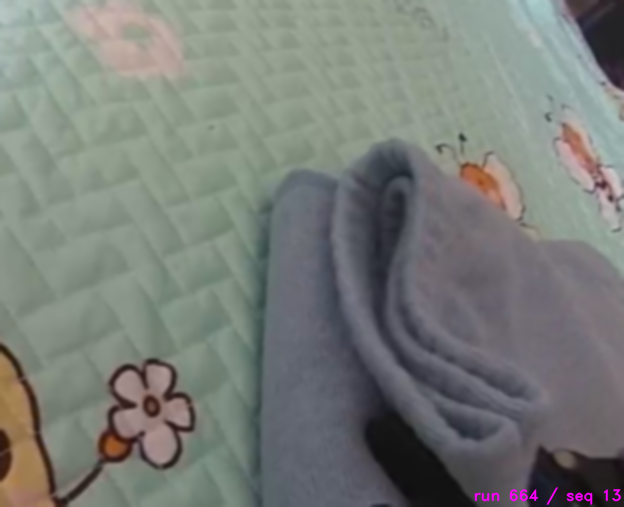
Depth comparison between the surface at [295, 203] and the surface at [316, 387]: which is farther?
the surface at [295, 203]
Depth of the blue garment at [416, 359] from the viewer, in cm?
20.6cm
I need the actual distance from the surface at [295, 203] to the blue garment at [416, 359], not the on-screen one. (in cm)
8.8cm
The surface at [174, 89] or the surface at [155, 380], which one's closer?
the surface at [155, 380]
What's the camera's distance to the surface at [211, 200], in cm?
26.6cm
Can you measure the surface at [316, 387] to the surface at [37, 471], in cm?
8.8cm
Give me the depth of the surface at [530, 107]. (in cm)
66.2cm
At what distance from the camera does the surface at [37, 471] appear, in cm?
16.4cm
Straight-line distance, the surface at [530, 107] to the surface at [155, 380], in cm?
55.8cm
